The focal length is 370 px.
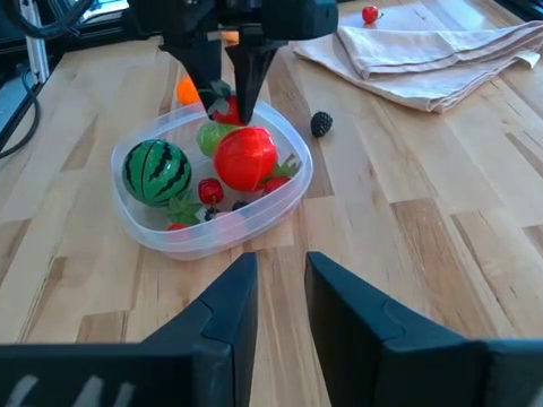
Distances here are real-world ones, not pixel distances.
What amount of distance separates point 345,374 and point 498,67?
474 millimetres

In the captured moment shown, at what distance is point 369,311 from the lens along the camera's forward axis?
0.229 feet

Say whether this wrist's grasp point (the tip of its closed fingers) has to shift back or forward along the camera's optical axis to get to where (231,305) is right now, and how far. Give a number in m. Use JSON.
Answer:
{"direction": "back", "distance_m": 0.038}

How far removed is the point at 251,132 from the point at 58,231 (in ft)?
0.684

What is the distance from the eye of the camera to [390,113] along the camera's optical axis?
40.9 centimetres

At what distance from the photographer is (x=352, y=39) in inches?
19.80

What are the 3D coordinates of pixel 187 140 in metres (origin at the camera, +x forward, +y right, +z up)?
(0.372, -0.087, 0.064)

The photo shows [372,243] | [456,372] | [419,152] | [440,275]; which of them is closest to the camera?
[456,372]

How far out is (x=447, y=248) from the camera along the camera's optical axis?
28.6 cm

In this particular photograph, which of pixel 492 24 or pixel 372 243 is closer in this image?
pixel 372 243

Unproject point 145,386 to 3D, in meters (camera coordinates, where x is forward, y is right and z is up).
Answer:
(0.035, -0.013, -0.018)

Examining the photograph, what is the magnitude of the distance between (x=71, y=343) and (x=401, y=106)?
15.42 inches

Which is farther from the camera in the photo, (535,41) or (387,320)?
(535,41)

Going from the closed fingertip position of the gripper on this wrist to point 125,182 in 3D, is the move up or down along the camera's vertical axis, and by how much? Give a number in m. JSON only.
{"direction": "up", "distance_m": 0.037}

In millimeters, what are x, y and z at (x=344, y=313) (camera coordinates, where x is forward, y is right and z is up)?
(73, 14, -22)

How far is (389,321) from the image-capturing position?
0.066m

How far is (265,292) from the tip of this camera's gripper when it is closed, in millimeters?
173

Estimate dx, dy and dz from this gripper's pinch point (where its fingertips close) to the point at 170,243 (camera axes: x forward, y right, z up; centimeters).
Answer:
(16.3, -8.1, -1.1)

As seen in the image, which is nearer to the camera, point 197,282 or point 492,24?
point 197,282

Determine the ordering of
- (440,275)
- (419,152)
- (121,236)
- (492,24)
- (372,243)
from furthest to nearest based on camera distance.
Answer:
(492,24), (419,152), (121,236), (372,243), (440,275)

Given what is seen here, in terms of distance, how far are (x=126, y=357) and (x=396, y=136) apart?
38.5 cm

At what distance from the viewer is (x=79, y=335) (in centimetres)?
26.4

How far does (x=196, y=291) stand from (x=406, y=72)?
1.187 feet

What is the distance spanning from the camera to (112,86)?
1.739 feet

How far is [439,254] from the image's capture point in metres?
0.282

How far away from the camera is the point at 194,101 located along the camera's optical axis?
0.438 metres
